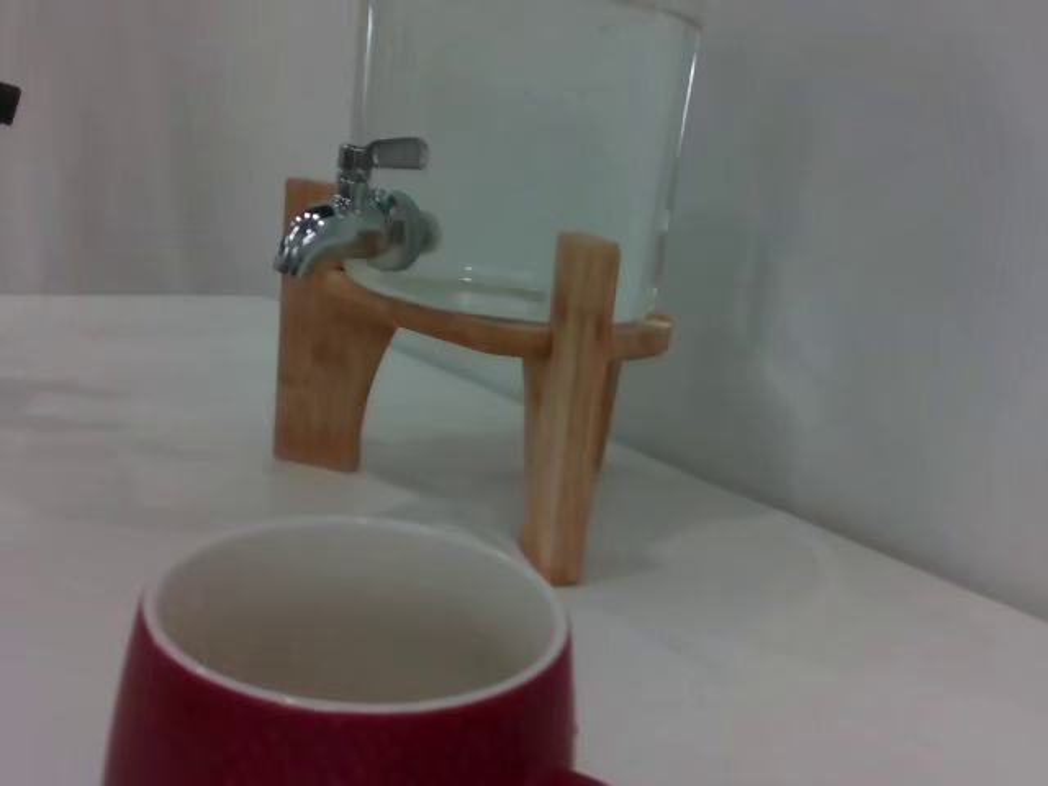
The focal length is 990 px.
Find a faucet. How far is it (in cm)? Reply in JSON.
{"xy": [372, 225], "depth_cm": 40.4}
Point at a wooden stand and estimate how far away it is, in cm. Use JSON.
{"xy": [339, 326], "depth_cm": 49.2}
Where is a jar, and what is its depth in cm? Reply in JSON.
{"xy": [547, 105], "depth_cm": 39.7}
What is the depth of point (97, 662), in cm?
31.7
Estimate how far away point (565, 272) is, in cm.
39.5
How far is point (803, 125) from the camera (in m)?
0.52
